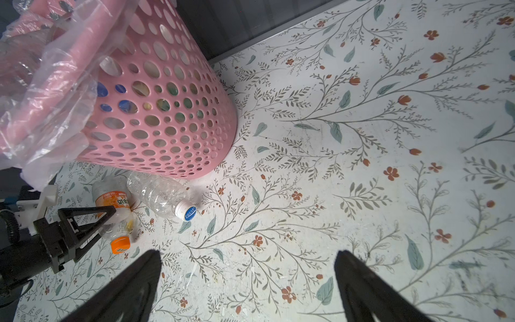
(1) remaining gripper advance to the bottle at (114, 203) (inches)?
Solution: 9.4 in
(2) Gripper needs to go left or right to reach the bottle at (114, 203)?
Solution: left
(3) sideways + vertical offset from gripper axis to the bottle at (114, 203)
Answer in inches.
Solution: left 10.8 in, then down 6.4 in
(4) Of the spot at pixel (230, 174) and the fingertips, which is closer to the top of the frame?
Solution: the spot at pixel (230, 174)
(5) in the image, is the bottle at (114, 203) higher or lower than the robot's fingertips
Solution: higher
